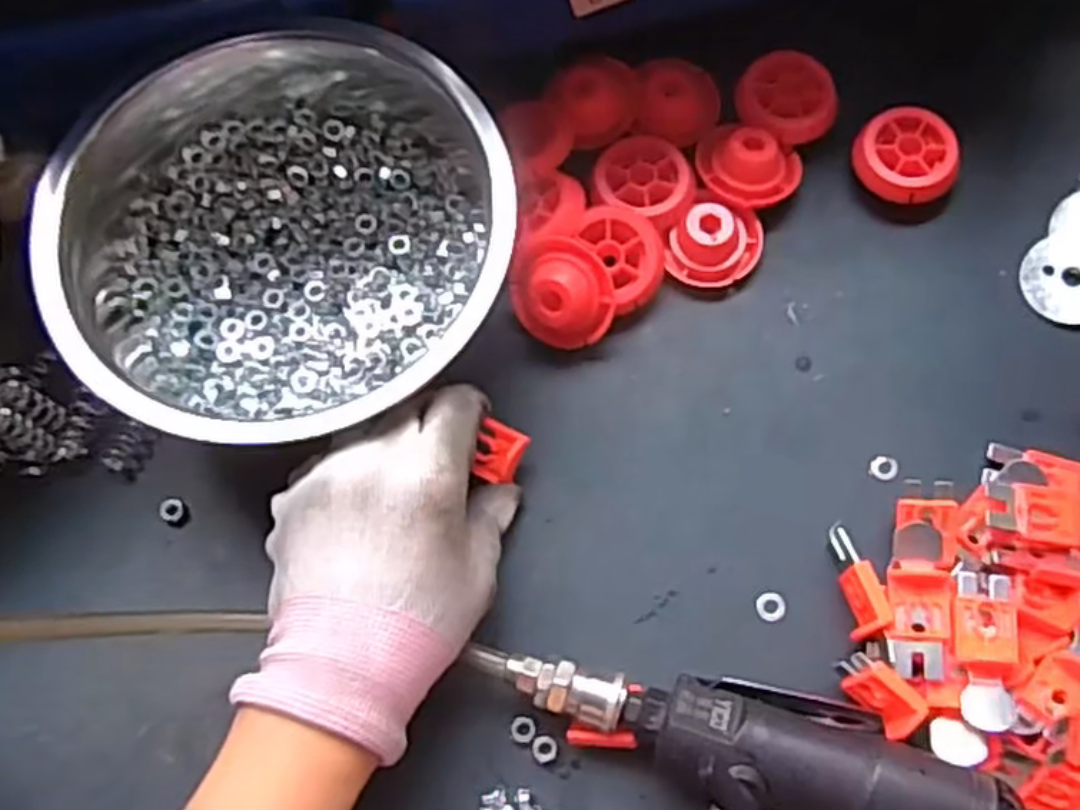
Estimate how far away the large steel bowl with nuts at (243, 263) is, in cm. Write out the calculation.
Endpoints: (27, 229), (518, 229)
True size ~ 21.2 cm
Size in the image = 518 - 27 = 491 px
Focal length ~ 920 px
Distance = focal length * true size / size in the image = 920 * 21.2 / 491 = 39.7 cm
